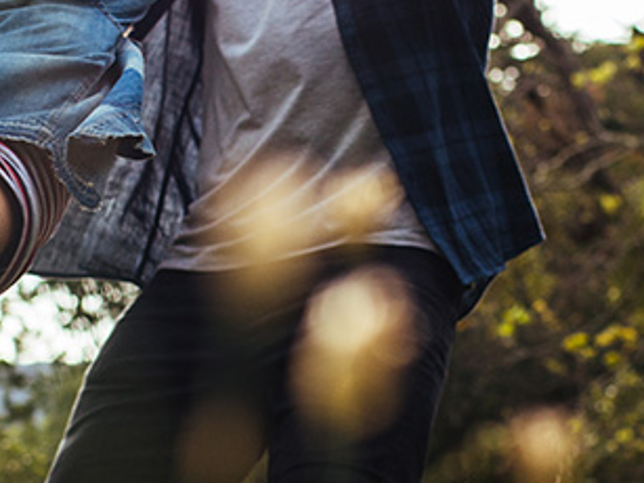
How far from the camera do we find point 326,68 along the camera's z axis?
208 centimetres

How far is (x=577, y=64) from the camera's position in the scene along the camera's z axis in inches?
301

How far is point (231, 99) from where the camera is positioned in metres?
2.14

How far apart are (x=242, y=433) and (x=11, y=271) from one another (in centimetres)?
45

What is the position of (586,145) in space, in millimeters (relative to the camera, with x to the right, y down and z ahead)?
(1343, -489, 7365)

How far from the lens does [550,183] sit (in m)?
7.19

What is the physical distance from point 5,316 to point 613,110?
3.63 metres

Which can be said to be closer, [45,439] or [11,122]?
[11,122]

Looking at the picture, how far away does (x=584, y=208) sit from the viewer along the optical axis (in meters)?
7.78

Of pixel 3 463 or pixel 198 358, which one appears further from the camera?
pixel 3 463

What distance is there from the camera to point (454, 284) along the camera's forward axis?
1.96 metres

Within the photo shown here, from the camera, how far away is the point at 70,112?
1622mm

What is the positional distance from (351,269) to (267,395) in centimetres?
20

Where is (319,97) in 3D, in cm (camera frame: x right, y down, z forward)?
(0, -21, 208)

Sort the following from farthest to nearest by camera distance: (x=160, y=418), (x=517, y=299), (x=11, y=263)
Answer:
(x=517, y=299) > (x=160, y=418) > (x=11, y=263)

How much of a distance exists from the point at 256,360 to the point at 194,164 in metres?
0.40

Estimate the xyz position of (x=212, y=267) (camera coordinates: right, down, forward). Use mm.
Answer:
(-155, 37, 2024)

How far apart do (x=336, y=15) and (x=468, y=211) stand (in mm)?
357

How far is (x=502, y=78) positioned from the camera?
762 cm

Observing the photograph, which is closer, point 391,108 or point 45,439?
point 391,108

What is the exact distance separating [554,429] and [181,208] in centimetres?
573

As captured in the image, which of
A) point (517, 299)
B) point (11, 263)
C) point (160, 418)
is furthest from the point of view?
point (517, 299)

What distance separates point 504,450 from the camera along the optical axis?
7.80m
